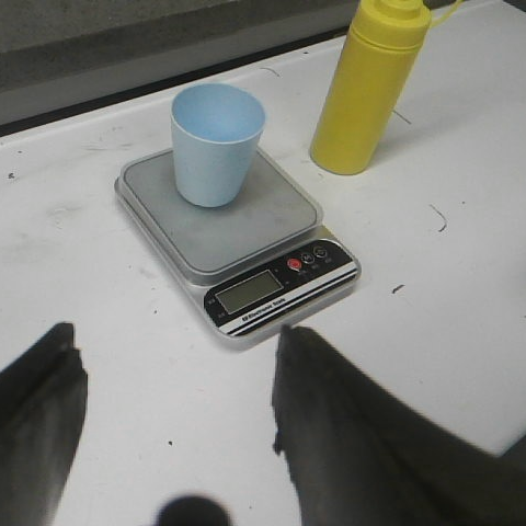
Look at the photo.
Operator: Which way along the image's horizontal axis does the bottle need to go to meet the cup? Pick left or right.
(a) left
(b) right
Robot: (a) left
Operator: The scale seen at (x=258, y=262) stays put; if you carried the bottle there, would you move it right or left across the image?
(a) right
(b) left
Robot: (b) left
Operator: Tell me whether the scale seen at (x=258, y=262) needs to go down or up in the image to reach the bottle.
(a) down
(b) up
Robot: (b) up
Operator: Is the cup narrow enough to fit in the gripper, which opens to 30 mm?
(a) Yes
(b) No
Robot: (b) No
Operator: The cup doesn't move. Which direction in the frame, up or down, does the scale seen at (x=258, y=262) have to travel to reach it?
(a) down
(b) up
Robot: (b) up
